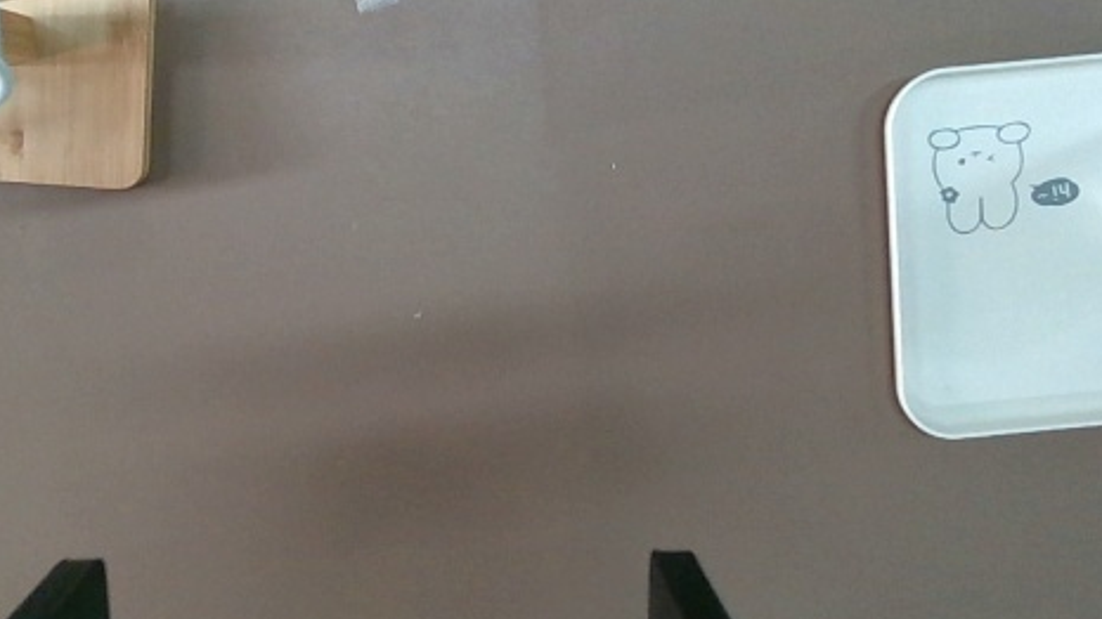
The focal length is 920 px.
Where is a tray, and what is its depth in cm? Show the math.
Location: (1041, 301)
Opposite edges: (1036, 61), (1053, 429)
Size in pixels = sqrt((1053 - 1036)**2 + (429 - 61)**2) = 368 px
Actual size ~ 22.0 cm
Distance = focal length * actual size / size in pixels = 920 * 22.0 / 368 = 55.0 cm
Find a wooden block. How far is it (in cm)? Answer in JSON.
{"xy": [74, 119], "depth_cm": 52.3}
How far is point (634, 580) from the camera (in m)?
0.559
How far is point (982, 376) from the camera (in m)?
0.544
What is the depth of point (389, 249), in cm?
54.1
